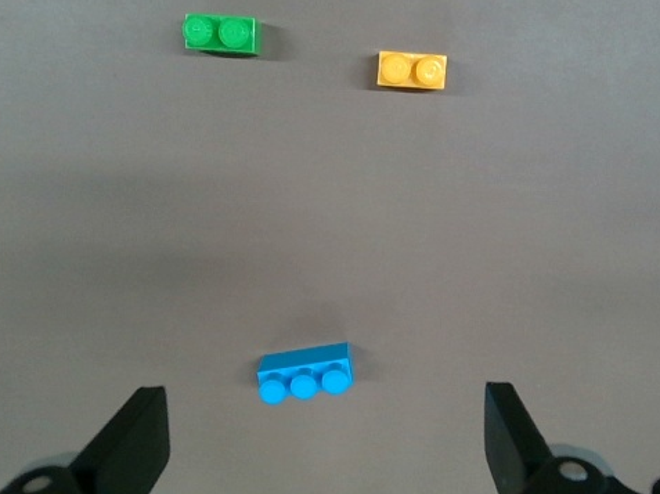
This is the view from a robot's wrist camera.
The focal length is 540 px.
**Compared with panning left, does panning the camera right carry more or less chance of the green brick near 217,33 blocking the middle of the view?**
less

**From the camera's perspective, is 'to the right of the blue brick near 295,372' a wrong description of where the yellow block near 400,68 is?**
no

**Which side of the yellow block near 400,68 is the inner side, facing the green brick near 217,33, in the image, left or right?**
left

